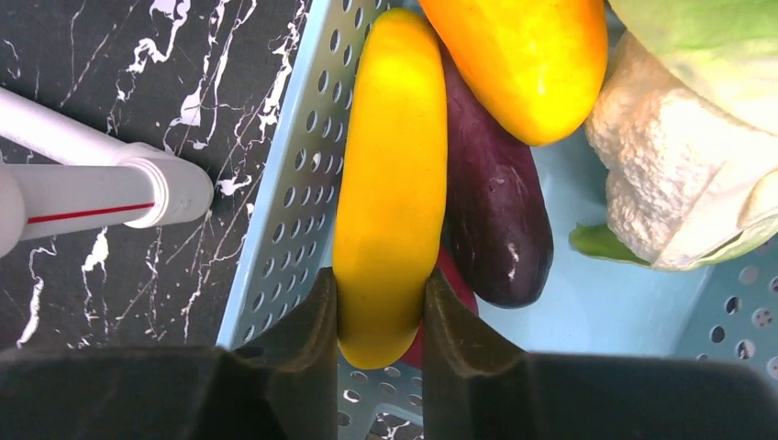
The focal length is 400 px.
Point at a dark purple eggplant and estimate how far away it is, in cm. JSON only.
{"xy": [495, 205], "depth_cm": 16.3}
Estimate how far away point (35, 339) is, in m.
0.259
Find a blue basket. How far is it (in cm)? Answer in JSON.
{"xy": [614, 309], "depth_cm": 20.6}
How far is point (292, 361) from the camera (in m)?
0.065
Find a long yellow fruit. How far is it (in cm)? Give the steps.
Position in the image: (393, 188)
Opposite edges: (342, 183), (445, 198)
Apparent size = sqrt((445 - 342)^2 + (198 - 183)^2) = 104 px
Physical size: about 3.5 cm
Distance = focal length * physical size / apparent size = 400 * 3.5 / 104 = 13.5 cm
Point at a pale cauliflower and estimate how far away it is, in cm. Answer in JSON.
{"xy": [690, 160], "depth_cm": 10.9}
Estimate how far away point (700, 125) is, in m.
0.105
